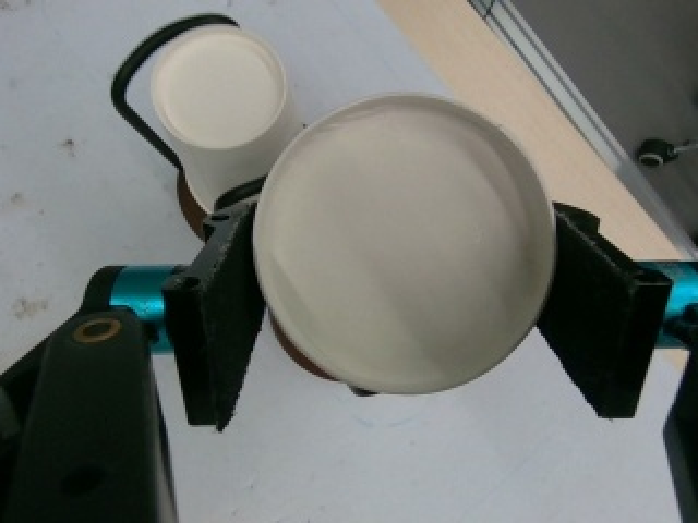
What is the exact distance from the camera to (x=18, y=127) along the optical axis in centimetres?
33.5

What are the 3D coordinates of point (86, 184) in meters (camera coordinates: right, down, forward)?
(-0.183, -0.054, 0.332)

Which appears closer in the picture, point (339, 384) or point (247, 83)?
point (247, 83)

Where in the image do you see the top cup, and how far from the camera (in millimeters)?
(402, 242), 98 millimeters

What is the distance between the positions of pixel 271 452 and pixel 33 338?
0.174m

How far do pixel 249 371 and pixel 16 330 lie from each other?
15.5cm

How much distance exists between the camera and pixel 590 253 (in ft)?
0.284

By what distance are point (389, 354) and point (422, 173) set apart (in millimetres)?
38

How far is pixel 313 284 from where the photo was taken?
0.097 meters

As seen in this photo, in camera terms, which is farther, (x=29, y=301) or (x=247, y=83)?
(x=29, y=301)

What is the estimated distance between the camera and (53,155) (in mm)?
333

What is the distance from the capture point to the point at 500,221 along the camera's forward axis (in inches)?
3.83

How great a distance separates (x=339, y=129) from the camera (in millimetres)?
99

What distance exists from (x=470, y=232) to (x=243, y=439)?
0.265 meters

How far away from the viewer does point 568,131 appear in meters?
0.385

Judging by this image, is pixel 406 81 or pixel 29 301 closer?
pixel 29 301

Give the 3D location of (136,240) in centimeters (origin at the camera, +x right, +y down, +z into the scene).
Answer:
(-14.6, -1.4, 32.8)

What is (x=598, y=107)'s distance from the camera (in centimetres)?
109.5
